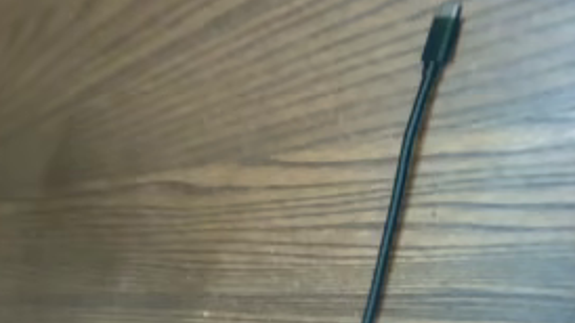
hey which is further back, pixel 275,51 or pixel 521,143

pixel 275,51

hey which is further back, pixel 246,298 or pixel 569,114

pixel 246,298

hey which is further back, pixel 15,246 or pixel 261,294

pixel 15,246

What depth would a depth sensor at the camera report for pixel 116,78? A rough figure will do. Say it as you would aloud.

forty-two centimetres

Estimate how far pixel 275,51 lies from pixel 521,143 in the physical scene. A rough figure will do. Say it as you would aloud.

thirteen centimetres

Tell me how far it is between pixel 15,246 and pixel 569,114. A rough figure will do. Say it as you would aloud.

thirty-seven centimetres

How far is pixel 246,298 located from pixel 261,294? A rough figure will do. Say it as you would aloud.

one centimetre

